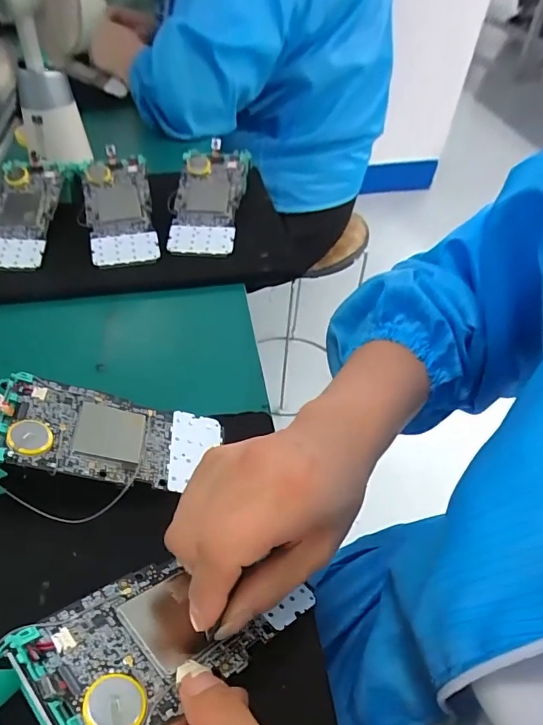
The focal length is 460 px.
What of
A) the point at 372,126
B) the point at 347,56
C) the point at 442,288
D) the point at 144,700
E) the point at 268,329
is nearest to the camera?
the point at 144,700

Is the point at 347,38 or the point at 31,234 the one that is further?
the point at 347,38

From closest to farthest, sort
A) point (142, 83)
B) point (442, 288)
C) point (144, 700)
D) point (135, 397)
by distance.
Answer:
point (144, 700)
point (442, 288)
point (135, 397)
point (142, 83)

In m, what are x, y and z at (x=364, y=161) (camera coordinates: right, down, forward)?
(0.165, -0.363, 1.066)

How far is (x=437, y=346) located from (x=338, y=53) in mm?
766

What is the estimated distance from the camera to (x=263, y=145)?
3.163ft

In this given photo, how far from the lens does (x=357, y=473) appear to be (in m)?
0.219

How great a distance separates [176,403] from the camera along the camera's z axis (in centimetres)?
48.1

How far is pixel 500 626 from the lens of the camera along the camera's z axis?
16.1 centimetres

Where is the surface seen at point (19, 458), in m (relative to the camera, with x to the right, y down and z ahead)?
(-0.139, 0.053, 0.232)

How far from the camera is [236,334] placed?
18.82 inches

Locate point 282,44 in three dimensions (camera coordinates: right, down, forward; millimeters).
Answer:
(1, -457, 854)

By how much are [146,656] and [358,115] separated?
39.27 inches

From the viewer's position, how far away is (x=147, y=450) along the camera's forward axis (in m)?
0.272

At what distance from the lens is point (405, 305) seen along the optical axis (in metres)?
0.316

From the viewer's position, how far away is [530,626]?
0.503 feet

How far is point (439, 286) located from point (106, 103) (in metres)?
0.789

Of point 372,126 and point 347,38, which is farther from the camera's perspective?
point 372,126

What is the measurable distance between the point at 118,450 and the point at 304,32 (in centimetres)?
74.6

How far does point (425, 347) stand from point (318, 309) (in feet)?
4.452

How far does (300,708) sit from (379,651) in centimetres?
9.3

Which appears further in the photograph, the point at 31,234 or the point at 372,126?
the point at 372,126

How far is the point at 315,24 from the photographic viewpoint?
0.874 metres
